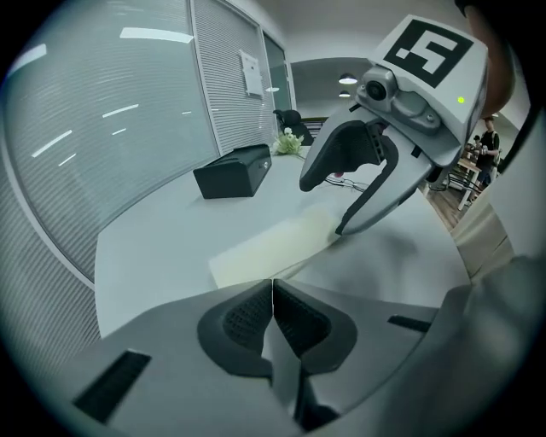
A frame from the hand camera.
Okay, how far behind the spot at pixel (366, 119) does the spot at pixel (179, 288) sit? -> about 1.9 inches
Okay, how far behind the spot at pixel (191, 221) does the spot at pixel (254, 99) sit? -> about 33.4 inches
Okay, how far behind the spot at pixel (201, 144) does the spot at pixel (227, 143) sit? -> about 7.5 inches
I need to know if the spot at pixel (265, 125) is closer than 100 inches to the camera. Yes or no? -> yes
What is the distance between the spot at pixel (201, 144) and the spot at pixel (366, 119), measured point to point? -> about 37.1 inches
